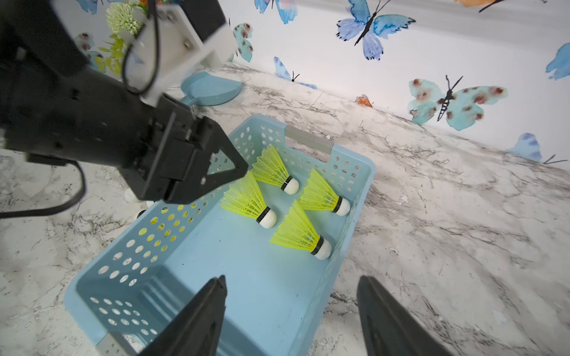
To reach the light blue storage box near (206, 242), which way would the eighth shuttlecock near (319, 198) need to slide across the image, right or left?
Left
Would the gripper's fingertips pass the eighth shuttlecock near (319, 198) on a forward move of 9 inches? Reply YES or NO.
YES
